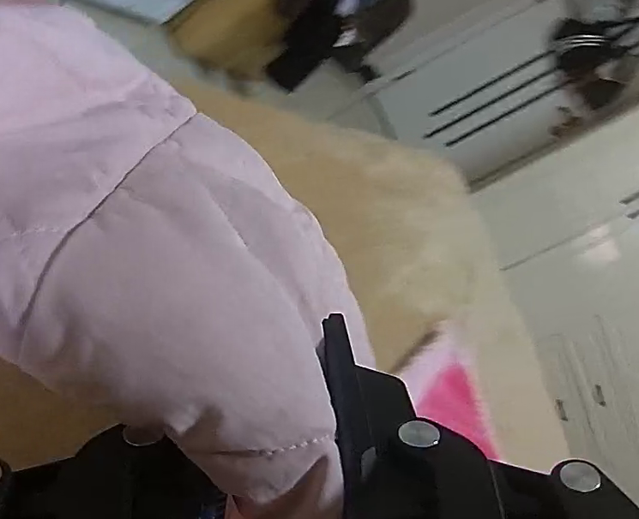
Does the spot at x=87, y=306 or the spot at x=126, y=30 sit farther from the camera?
The spot at x=126, y=30.
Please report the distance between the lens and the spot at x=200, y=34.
About 1.271 metres.
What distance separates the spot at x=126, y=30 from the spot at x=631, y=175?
About 2.187 metres.
